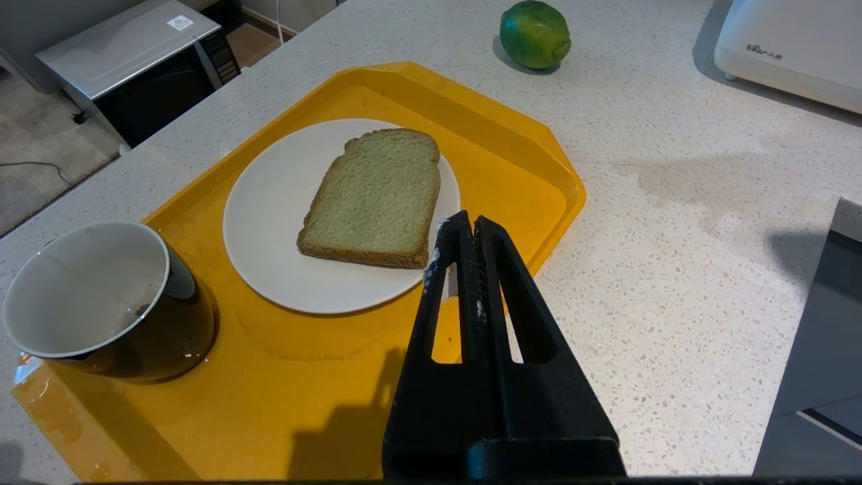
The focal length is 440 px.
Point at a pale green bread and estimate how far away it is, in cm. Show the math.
Position in the image: (374, 195)
Opposite edges: (320, 186), (435, 205)
Apparent span = √((435 - 320)² + (205 - 186)²) = 117 px
Physical span ≈ 10.1 cm
Distance from the camera = focal length · physical span / apparent span = 440 · 10.1 / 117 = 38.0 cm
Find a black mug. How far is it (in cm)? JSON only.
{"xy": [101, 303], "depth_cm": 29.8}
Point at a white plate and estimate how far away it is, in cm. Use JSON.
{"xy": [269, 222], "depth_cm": 37.5}
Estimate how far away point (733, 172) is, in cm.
41.7
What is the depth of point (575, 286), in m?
0.356
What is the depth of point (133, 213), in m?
0.397
